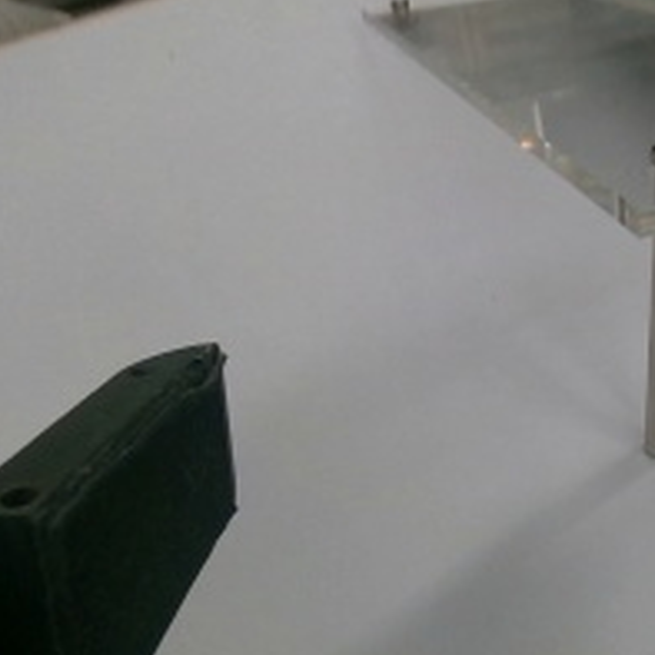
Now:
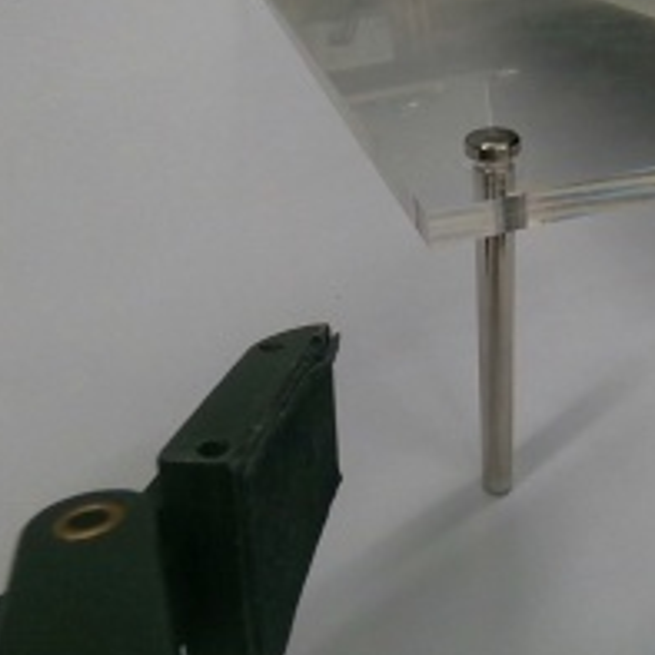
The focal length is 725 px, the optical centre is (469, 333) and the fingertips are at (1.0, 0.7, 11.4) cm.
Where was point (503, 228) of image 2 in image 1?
out of view
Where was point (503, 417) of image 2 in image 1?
out of view
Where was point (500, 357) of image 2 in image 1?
out of view
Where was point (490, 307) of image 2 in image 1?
out of view
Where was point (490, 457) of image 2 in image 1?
[652, 424]
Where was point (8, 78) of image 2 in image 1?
[177, 128]
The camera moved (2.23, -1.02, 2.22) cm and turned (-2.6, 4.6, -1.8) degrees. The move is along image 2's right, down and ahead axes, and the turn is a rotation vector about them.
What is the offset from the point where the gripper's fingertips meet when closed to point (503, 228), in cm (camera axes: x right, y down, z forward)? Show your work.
In image 1: out of view, so can't triangulate
Depth by eye: about 11.0 cm
Right of the camera = (x - centre x) * depth / focal length = (503 - 469) * 11.0 / 725 = 0.5 cm
Down from the camera = (y - centre y) * depth / focal length = (228 - 333) * 11.0 / 725 = -1.6 cm
From the fingertips = (right, down, depth) - fingertips = (0.5, -1.6, 11.0) - (1.0, 0.7, 11.4) = (-0.5, -2.3, -0.4) cm
Would the fingertips close on that exact spot? no
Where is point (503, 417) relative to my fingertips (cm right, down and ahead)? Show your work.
In image 1: out of view, so can't triangulate
Depth by eye: about 13.4 cm
Right of the camera = (x - centre x) * depth / focal length = (503 - 469) * 13.4 / 725 = 0.6 cm
Down from the camera = (y - centre y) * depth / focal length = (417 - 333) * 13.4 / 725 = 1.6 cm
From the fingertips = (right, down, depth) - fingertips = (0.6, 1.6, 13.4) - (1.0, 0.7, 11.4) = (-0.4, 0.9, 2.0) cm
Would the fingertips close on that exact spot? no
